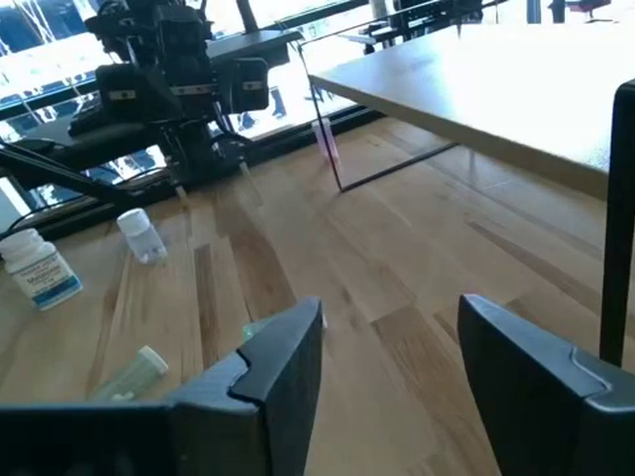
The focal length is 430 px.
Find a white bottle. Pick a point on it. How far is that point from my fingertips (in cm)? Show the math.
Where the fingertips would meet: pixel (397, 310), depth ≈ 10.9 cm
White bottle: pixel (40, 271), depth ≈ 46.1 cm
Ahead = object depth - fingertip depth = 46.1 - 10.9 = 35.2 cm
Right of the fingertips ≈ -35.5 cm
Down from the fingertips ≈ 1.8 cm
Straight-line distance = √(ahead² + right² + down²) = √(35.2² + (-35.5)² + 1.8²) = 50.0 cm
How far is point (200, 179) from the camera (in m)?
0.685
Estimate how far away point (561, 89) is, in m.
0.239
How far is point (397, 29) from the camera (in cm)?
53.1
